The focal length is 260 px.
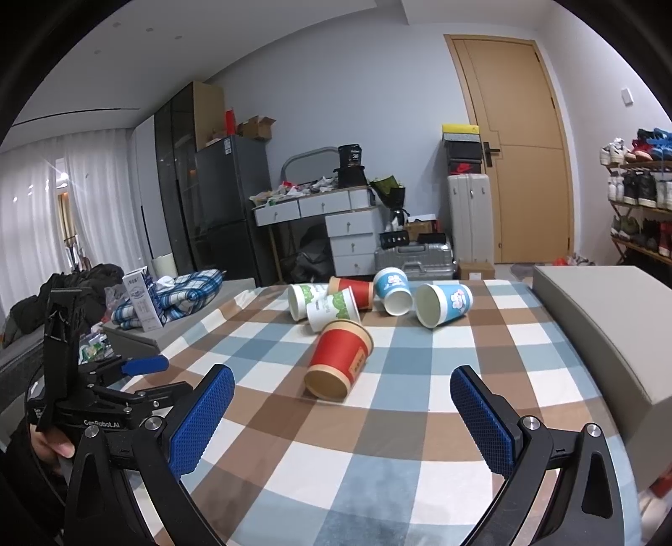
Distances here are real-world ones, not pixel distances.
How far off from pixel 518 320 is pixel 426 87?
83.57 inches

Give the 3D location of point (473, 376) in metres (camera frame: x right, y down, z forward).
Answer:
(0.054, 0.035, 0.094)

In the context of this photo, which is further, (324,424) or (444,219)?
(444,219)

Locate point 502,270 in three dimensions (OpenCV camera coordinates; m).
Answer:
(1.256, -0.162, 1.777)

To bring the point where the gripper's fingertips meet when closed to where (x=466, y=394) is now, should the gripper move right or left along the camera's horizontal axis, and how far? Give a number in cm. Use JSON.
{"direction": "right", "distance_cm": 4.9}

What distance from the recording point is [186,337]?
17.90 inches

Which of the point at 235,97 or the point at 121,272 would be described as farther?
the point at 235,97

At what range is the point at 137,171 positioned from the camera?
2.201 meters

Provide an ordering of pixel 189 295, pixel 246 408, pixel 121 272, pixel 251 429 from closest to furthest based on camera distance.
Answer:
pixel 251 429 < pixel 246 408 < pixel 189 295 < pixel 121 272

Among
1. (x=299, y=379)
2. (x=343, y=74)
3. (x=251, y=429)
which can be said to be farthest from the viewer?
(x=343, y=74)

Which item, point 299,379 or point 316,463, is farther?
point 299,379

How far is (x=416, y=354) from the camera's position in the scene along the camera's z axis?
344 millimetres

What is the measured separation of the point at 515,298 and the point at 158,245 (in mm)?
3372

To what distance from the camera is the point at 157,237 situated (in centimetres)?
248.8

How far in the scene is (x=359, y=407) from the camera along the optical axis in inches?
10.44

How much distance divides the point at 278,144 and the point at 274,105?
1.449 feet

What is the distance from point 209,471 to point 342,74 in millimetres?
2602

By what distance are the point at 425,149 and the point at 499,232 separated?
0.906 meters

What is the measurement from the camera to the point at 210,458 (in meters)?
0.202

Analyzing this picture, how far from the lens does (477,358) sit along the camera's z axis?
305 mm

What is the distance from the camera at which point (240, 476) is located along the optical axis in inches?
7.23

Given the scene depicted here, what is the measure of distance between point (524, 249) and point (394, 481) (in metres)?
2.241

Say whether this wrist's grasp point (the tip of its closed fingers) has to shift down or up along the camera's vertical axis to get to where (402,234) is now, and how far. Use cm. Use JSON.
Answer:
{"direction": "up", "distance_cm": 37.2}

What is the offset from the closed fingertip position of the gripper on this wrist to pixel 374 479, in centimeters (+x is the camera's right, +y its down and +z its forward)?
(2.5, 12.2, 4.6)

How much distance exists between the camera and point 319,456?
20.7 centimetres

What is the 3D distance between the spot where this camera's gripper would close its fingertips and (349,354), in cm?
16.0

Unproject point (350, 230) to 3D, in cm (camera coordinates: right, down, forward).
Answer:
(5.1, -42.3, 178.3)
